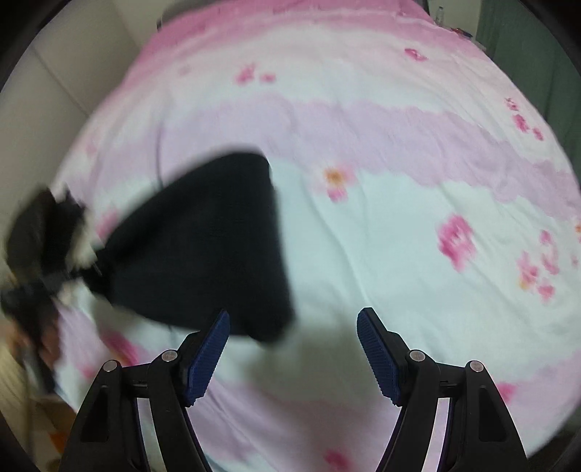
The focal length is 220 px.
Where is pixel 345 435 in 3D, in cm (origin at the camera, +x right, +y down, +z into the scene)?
(5.6, 19.6, 17.2)

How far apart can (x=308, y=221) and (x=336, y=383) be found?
0.572ft

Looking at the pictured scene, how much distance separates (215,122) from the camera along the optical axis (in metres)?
0.299

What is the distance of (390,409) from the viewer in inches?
6.84

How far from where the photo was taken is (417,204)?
0.236m

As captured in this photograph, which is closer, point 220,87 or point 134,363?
point 134,363

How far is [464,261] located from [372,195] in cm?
14.0

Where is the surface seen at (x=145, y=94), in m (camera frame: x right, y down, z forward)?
(-0.418, -0.439, 0.414)

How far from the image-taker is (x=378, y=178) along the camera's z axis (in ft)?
0.826

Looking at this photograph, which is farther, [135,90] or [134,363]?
[135,90]

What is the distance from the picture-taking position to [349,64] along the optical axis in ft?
1.005

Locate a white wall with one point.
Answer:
(55, 80)

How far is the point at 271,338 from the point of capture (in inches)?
8.55

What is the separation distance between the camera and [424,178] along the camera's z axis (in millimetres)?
242

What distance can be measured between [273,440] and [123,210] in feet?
1.325

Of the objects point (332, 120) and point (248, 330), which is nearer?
point (248, 330)

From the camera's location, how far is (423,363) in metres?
0.066

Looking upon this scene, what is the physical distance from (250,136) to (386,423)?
39.3 centimetres

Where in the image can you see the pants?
(218, 247)
